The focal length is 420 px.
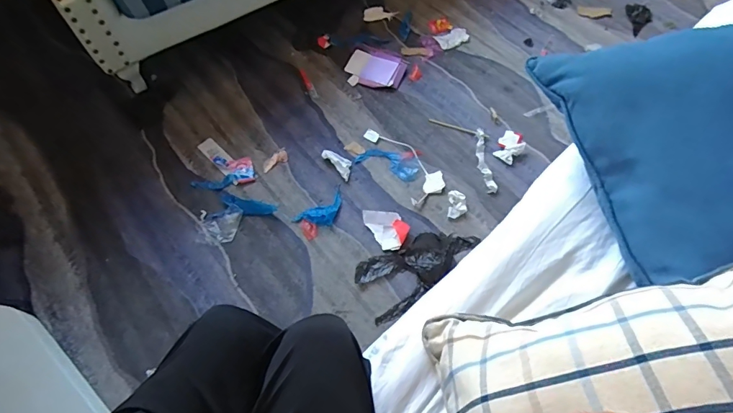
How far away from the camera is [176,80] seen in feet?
3.96

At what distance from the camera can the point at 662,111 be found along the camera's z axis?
1.632 feet

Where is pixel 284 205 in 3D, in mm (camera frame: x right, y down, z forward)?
(-221, -4, 1130)

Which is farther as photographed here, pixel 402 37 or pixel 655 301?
pixel 402 37

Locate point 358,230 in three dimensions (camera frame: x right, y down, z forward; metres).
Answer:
(-0.021, 0.062, 1.103)

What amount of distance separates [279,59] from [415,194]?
0.60 m

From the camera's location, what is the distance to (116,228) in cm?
101.2

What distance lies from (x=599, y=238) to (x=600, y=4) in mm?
1182

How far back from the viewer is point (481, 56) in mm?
1317

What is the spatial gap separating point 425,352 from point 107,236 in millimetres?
862

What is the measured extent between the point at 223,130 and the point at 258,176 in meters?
0.17

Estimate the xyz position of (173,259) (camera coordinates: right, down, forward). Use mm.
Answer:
(-469, 129, 1031)

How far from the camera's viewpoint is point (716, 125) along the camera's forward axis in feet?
1.51

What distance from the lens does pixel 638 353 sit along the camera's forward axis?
12.64 inches

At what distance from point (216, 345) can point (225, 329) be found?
0.070 ft

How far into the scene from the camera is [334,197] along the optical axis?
45.13 inches

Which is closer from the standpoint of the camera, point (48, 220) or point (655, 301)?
point (655, 301)

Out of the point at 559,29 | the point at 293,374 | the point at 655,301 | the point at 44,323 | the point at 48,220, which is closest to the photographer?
the point at 655,301

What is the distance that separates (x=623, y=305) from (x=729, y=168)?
8.51 inches

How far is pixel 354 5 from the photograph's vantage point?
4.440ft

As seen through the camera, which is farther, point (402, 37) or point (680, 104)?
point (402, 37)

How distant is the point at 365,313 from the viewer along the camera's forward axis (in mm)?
1003

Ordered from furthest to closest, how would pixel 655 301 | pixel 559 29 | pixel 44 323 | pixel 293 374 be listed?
1. pixel 559 29
2. pixel 44 323
3. pixel 293 374
4. pixel 655 301
